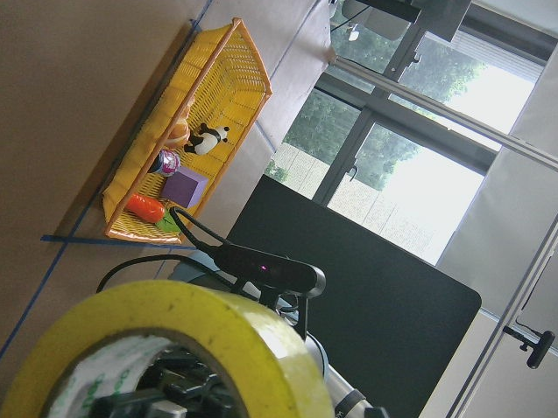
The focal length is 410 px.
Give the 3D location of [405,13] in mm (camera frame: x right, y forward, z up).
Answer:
(370, 1196, 574)

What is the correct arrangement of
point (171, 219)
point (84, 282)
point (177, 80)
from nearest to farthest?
point (177, 80), point (84, 282), point (171, 219)

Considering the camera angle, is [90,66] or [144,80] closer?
[90,66]

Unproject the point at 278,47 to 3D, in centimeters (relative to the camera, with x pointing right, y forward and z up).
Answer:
(-0.2, 101.0, 40.0)

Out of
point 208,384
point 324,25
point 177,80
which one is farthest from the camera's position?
point 324,25

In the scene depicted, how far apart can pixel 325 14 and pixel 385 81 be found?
346 millimetres

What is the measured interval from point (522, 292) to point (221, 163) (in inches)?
39.72

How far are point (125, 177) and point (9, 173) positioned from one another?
17.8 cm

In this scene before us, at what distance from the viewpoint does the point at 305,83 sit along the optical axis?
4.489ft

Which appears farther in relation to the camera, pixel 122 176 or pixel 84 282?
pixel 84 282

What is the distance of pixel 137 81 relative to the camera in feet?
1.98

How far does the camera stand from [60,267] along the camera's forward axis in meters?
0.67

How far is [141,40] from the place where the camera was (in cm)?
56.9

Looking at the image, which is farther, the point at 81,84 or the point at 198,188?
the point at 198,188

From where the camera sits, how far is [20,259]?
0.57 meters

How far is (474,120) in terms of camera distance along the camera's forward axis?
1.39m

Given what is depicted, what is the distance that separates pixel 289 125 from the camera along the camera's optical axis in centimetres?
145.4

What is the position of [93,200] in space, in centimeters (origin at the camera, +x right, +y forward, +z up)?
(-29.8, 65.5, 1.3)

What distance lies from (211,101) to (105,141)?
10.72 inches

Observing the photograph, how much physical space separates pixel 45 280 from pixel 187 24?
46.4cm

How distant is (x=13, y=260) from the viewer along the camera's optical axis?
1.837 feet

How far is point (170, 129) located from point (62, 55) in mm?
184

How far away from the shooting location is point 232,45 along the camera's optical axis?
0.72 metres
